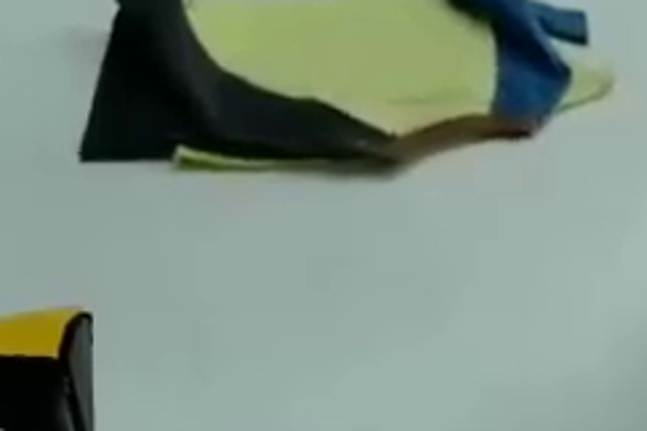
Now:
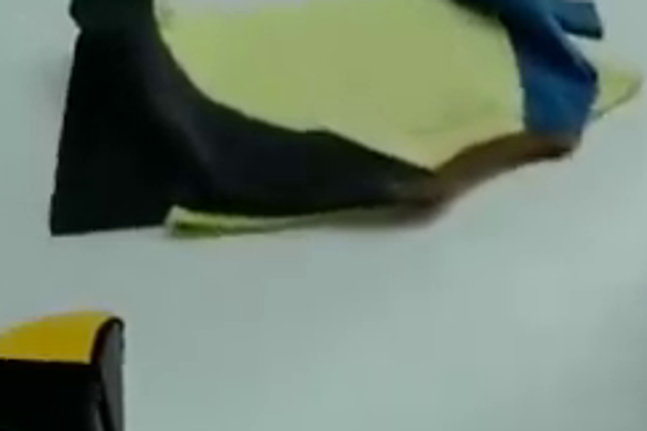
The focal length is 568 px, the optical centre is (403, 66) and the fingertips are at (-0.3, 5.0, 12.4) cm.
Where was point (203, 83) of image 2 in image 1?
[218, 56]
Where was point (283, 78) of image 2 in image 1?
[289, 56]
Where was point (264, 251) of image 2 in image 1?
[254, 187]
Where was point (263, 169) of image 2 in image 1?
[259, 124]
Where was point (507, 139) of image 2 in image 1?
[471, 119]
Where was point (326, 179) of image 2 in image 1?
[311, 136]
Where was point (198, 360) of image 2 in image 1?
[185, 263]
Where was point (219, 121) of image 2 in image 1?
[228, 86]
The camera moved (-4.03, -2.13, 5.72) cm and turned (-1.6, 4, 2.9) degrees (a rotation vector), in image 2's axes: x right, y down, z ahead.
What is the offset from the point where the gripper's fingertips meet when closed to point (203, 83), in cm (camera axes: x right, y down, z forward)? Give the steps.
Match in image 1: (218, 56)
Lens distortion: small
Without the rotation = (218, 56) rotated by (1.6, -4, -2.9) degrees = (172, 50)
Parallax in y = 50 - 83 = -33 px
Pixels from centre = 50 - 66 = -16 px
Depth = (focal length × move down - pixels from centre × move ahead) / parallax = (568 × (-2.13) - (-16) × 5.72) / (-33) = (-1209.84 - (-91.52)) / (-33) = -1118.32 / (-33) = 33.9 cm
Right of the camera ≈ -12.5 cm
Down from the camera ≈ 1.1 cm
Offset = (right, down, depth) - fingertips = (-12.5, 1.1, 33.9) - (-0.3, 5.0, 12.4) = (-12.2, -3.9, 21.5) cm
Between the fingers? no
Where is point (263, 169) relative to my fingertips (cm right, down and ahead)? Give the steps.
Match in image 1: (259, 124)
Lens distortion: small
Without the rotation = (259, 124) rotated by (1.6, -4, -2.9) degrees = (219, 117)
Parallax in y = 117 - 169 = -52 px
Pixels from centre = 117 - 66 = 51 px
Depth = (focal length × move down - pixels from centre × move ahead) / parallax = (568 × (-2.13) - 51 × 5.72) / (-52) = (-1209.84 - 291.72) / (-52) = -1501.56 / (-52) = 28.9 cm
Right of the camera ≈ -7.3 cm
Down from the camera ≈ 5.4 cm
Offset = (right, down, depth) - fingertips = (-7.3, 5.4, 28.9) - (-0.3, 5.0, 12.4) = (-7.0, 0.4, 16.5) cm
Between the fingers? no
